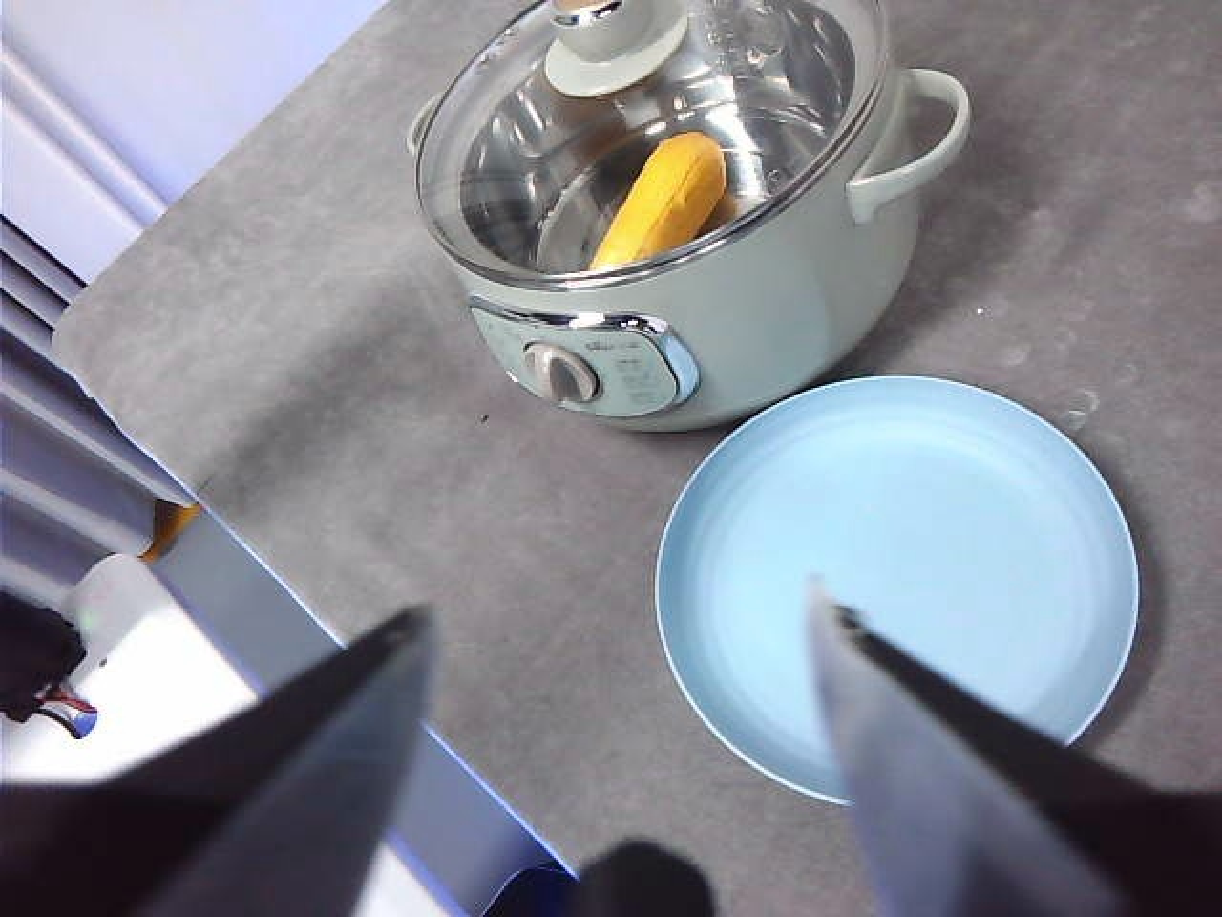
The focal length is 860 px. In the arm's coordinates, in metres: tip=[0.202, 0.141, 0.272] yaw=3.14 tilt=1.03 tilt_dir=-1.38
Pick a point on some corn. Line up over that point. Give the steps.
Corn: at (676, 191)
Going straight down, the gripper lands at: (819, 904)
Offset right in the picture ≈ -0.023 m
Offset up in the picture ≈ 0.327 m
Picture right, in the arm's axes = (cos(yaw), sin(yaw)) = (cos(3.14), sin(3.14)) = (-1.000, 0.002)
Picture up, in the arm's axes = (-sin(yaw), cos(yaw)) = (-0.002, -1.000)
Move = offset right · picture right + offset up · picture up = -0.023 · (-1.000, 0.002) + 0.327 · (-0.002, -1.000) = (0.022, -0.327) m
Target = tip + move = (0.202, 0.141) + (0.022, -0.327) = (0.224, -0.186) m
Length of the move = √(0.022² + (-0.327)²) = 0.328 m
Already lined up (within 0.02 m)? 0.328 ≥ 0.02, so no
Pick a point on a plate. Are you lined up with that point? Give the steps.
Plate: at (944, 511)
Going straight down, the gripper lands at: (819, 904)
Offset right in the picture ≈ 0.079 m
Offset up in the picture ≈ 0.158 m
Picture right, in the arm's axes = (cos(yaw), sin(yaw)) = (cos(3.14), sin(3.14)) = (-1.000, 0.002)
Picture up, in the arm's axes = (-sin(yaw), cos(yaw)) = (-0.002, -1.000)
Move = offset right · picture right + offset up · picture up = 0.079 · (-1.000, 0.002) + 0.158 · (-0.002, -1.000) = (-0.079, -0.158) m
Target = tip + move = (0.202, 0.141) + (-0.079, -0.158) = (0.123, -0.017) m
Length of the move = √((-0.079)² + (-0.158)²) = 0.177 m
Lined up (within 0.02 m)? 0.177 ≥ 0.02, so no
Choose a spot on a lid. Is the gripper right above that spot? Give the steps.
Lid: at (541, 138)
Going straight down, the gripper lands at: (819, 904)
Offset right in the picture ≈ -0.099 m
Offset up in the picture ≈ 0.387 m
Picture right, in the arm's axes = (cos(yaw), sin(yaw)) = (cos(3.14), sin(3.14)) = (-1.000, 0.002)
Picture up, in the arm's axes = (-sin(yaw), cos(yaw)) = (-0.002, -1.000)
Move = offset right · picture right + offset up · picture up = -0.099 · (-1.000, 0.002) + 0.387 · (-0.002, -1.000) = (0.098, -0.387) m
Target = tip + move = (0.202, 0.141) + (0.098, -0.387) = (0.300, -0.246) m
Length of the move = √(0.098² + (-0.387)²) = 0.399 m
Lined up (within 0.02 m)? 0.399 ≥ 0.02, so no
